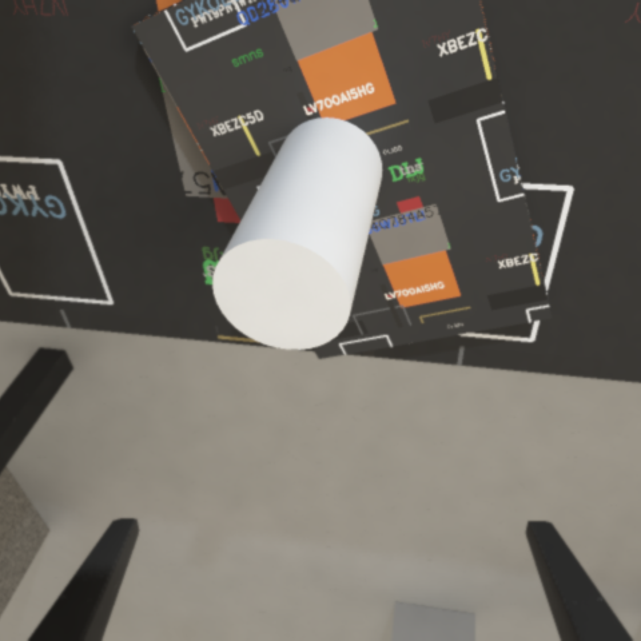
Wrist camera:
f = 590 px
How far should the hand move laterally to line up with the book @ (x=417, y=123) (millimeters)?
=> 33 mm to the right
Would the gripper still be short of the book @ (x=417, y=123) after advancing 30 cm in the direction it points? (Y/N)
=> N
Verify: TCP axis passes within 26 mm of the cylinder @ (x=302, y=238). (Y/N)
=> N
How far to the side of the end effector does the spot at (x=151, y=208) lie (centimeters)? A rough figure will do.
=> 9 cm to the left
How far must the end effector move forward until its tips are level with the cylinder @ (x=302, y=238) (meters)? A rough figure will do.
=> 0.07 m
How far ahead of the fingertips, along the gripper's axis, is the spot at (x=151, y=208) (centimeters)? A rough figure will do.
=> 19 cm
